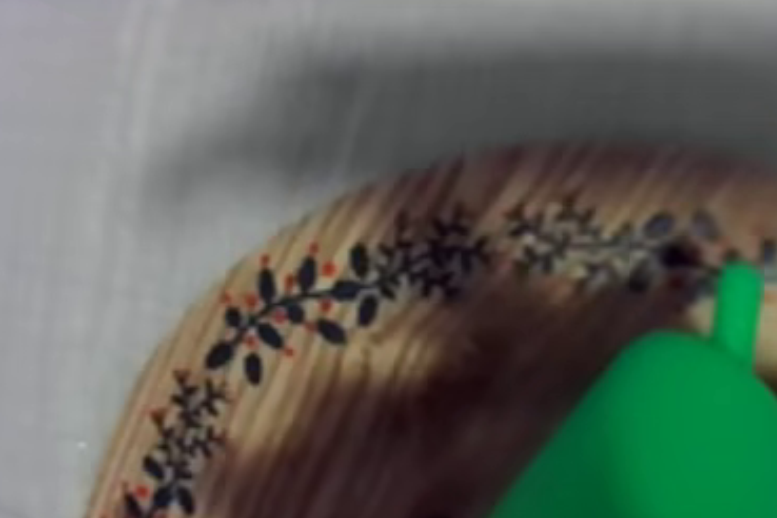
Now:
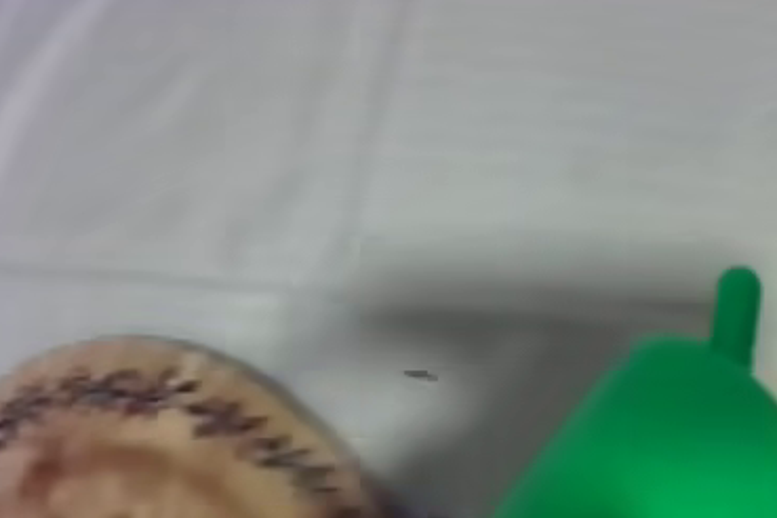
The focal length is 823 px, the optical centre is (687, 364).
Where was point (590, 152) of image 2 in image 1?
out of view
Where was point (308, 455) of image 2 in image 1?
out of view
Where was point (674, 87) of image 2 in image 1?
out of view
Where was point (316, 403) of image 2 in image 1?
out of view
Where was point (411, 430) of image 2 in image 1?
out of view
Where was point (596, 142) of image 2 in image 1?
out of view
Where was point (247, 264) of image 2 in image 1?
out of view
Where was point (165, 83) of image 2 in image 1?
out of view
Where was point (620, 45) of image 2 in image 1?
out of view
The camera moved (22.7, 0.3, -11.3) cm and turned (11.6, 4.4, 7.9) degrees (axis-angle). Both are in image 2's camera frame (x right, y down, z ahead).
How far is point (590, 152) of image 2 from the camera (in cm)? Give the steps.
Match in image 1: out of view, so can't triangulate
Estimated depth ~ 34.9 cm
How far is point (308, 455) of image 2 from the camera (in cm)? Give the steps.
Match in image 1: out of view, so can't triangulate
Estimated depth ~ 30.0 cm
